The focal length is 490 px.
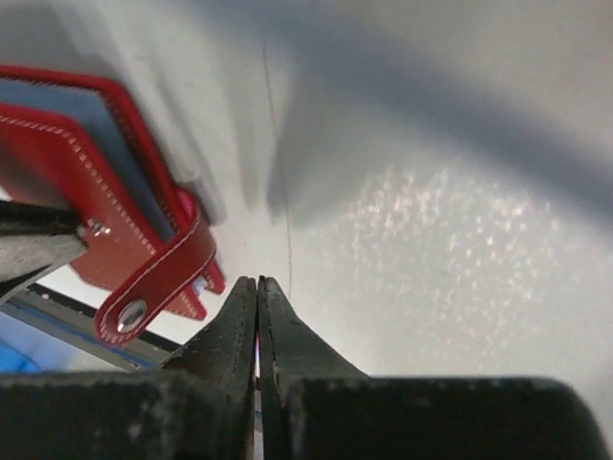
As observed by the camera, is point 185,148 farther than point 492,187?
Yes

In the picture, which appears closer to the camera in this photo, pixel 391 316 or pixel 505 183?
pixel 505 183

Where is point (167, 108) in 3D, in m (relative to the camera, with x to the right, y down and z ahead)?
(-0.036, -0.031, 0.123)

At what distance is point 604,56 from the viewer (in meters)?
0.08

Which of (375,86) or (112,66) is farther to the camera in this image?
(112,66)

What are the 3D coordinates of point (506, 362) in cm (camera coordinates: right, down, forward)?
(6.4, 4.3, 16.4)

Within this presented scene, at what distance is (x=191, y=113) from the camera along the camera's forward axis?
4.77 inches

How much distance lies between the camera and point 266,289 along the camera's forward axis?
0.432ft

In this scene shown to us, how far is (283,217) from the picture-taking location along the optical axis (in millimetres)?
144

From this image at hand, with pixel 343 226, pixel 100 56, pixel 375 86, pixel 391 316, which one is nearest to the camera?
pixel 375 86

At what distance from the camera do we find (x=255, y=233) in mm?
158

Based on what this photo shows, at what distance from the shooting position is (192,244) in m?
0.15

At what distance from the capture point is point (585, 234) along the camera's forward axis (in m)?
0.11

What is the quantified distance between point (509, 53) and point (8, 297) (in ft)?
0.54

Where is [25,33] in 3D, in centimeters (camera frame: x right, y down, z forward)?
(-7.3, -5.1, 11.9)

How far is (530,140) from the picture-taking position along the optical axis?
93 mm

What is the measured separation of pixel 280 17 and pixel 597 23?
0.165 ft

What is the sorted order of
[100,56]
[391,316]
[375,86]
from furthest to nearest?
[391,316], [100,56], [375,86]

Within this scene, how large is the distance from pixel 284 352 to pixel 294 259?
75mm

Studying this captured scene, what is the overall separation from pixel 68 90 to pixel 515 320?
5.47 inches

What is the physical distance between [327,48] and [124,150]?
2.76 inches

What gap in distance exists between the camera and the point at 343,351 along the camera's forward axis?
0.21 meters

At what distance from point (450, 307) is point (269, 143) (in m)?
0.07
